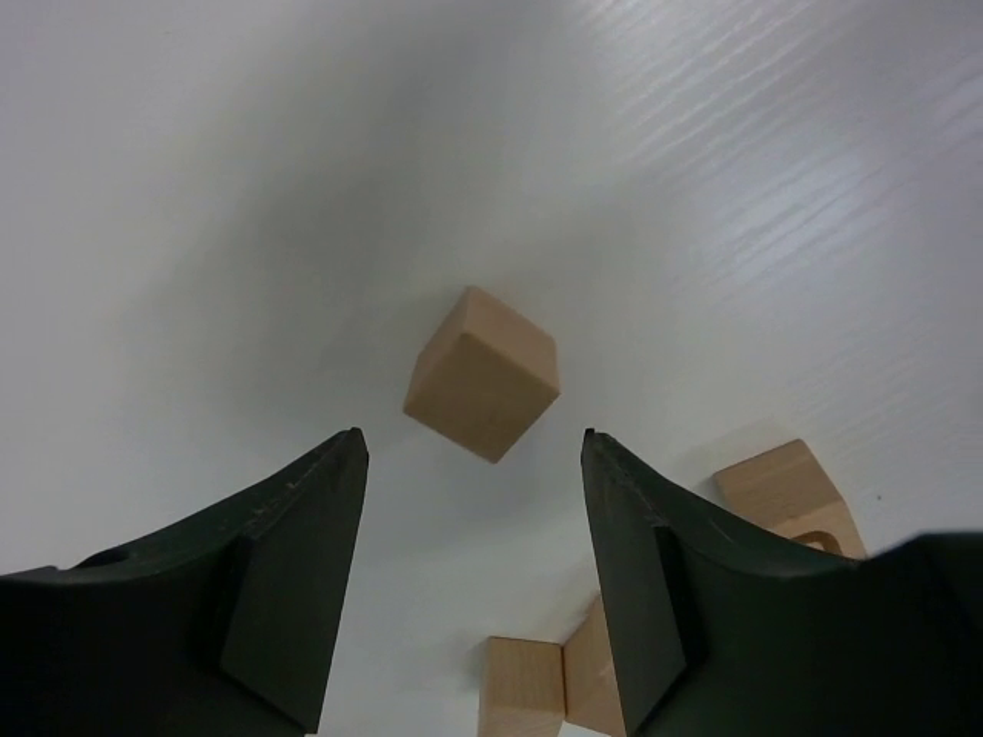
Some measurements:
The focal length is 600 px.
<question>What's the approach distance from the fingertips to the plain cube seen at <486, 375>?</question>
<answer>13 millimeters.</answer>
<question>Determine how far the end effector tips are from the light-tan wooden block seen at <524, 668>.</question>
<answer>129 millimeters.</answer>
